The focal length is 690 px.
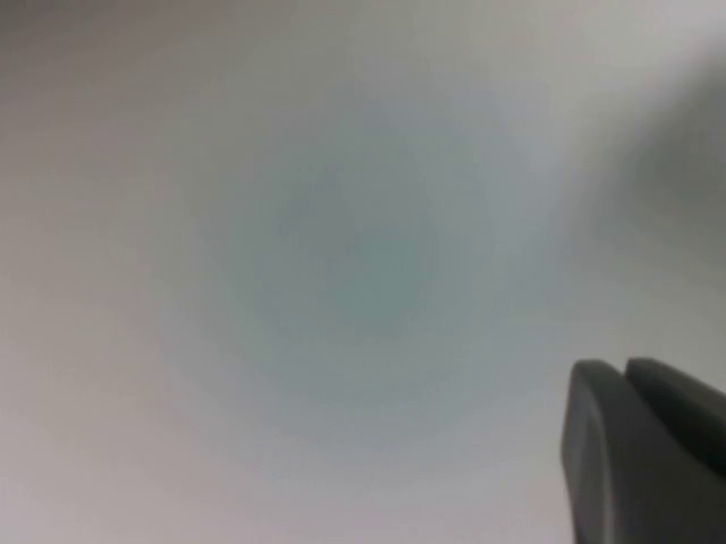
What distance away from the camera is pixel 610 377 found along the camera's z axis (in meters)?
0.102

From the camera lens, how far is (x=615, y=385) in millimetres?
99

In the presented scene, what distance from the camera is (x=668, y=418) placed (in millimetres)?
87

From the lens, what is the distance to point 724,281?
0.961 ft

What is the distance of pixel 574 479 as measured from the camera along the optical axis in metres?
0.112

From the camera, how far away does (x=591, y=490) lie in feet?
0.335

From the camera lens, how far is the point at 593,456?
0.330 ft

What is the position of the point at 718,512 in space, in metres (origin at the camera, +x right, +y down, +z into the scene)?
(0.026, 0.016, 0.050)

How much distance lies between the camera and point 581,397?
0.111 meters

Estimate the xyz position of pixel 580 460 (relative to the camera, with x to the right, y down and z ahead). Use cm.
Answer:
(3.5, 2.8, 10.9)

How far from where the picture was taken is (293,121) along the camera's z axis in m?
0.280
